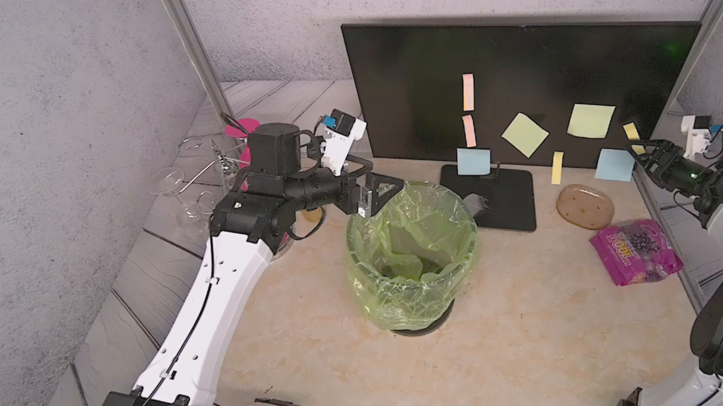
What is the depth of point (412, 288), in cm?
66.6
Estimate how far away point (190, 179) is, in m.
0.795
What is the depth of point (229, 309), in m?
0.437
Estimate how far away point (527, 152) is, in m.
0.888
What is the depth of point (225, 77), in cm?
106.8
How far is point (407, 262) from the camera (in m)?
0.937
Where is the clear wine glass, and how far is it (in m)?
(169, 180), 0.803 m
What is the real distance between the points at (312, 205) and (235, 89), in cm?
66.9
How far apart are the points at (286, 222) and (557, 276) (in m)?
0.693
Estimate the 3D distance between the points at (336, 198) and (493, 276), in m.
0.510
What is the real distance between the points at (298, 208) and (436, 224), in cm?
31.5
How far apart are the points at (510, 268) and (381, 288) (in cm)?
42.6
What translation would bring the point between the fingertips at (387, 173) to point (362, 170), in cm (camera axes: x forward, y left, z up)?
2.5, 4.6, 0.5
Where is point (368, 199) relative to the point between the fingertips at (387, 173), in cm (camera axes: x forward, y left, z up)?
-9.5, 2.0, -4.0
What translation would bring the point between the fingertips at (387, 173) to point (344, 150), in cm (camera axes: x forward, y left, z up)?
-8.7, 5.6, 3.2
